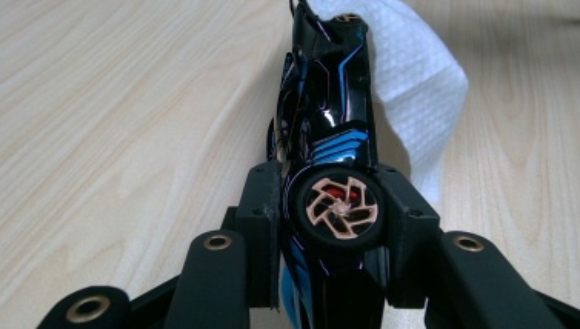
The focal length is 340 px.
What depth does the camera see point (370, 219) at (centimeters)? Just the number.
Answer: 7.7
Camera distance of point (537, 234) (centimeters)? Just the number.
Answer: 14.5
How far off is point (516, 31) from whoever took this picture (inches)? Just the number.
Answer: 9.7
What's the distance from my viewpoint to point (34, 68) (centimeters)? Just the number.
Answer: 21.3
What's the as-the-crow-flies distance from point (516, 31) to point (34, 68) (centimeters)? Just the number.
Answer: 33.7
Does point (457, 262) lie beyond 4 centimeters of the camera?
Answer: Yes.
